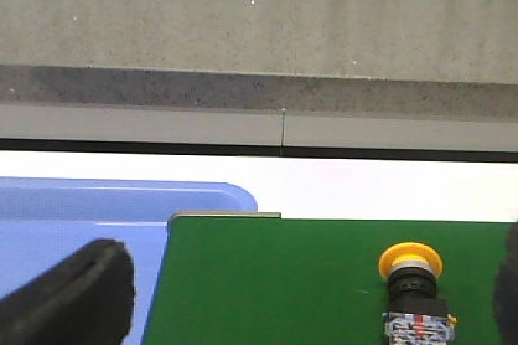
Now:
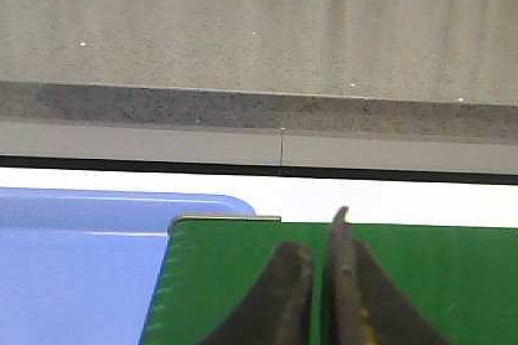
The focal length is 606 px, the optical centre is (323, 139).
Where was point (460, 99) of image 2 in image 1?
[466, 78]
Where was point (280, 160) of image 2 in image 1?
[282, 141]
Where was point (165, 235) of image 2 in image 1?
[165, 229]
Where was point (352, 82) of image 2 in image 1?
[354, 59]
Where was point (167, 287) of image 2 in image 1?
[166, 291]
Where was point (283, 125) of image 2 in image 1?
[283, 106]
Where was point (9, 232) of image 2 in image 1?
[8, 223]
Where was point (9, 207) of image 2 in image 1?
[6, 198]
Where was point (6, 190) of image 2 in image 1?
[3, 180]
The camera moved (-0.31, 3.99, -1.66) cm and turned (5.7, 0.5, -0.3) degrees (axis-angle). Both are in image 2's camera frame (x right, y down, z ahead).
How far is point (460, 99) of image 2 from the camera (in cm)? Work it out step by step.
In image 1: (466, 78)
Lens distortion: small
Corrected for the turn = (466, 78) rotated by (-5.7, -0.5, 0.3) degrees = (460, 139)
Disparity in y = 139 − 99 = 40 px
Pixels from centre = 139 − 139 = 0 px
Depth = (focal length × move down − pixels from centre × move ahead) / disparity = (606 × 3.99 − 0 × (-1.66)) / 40 = (2417.94 − 0) / 40 = 2417.94 / 40 = 60.4 cm
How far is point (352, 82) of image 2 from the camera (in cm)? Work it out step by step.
In image 1: (354, 59)
Lens distortion: small
Corrected for the turn = (354, 59) rotated by (-5.7, -0.5, 0.3) degrees = (349, 120)
Disparity in y = 120 − 82 = 38 px
Pixels from centre = 120 − 139 = -19 px
Depth = (focal length × move down − pixels from centre × move ahead) / disparity = (606 × 3.99 − (-19) × (-1.66)) / 38 = (2417.94 − 31.54) / 38 = 2386.4 / 38 = 62.8 cm
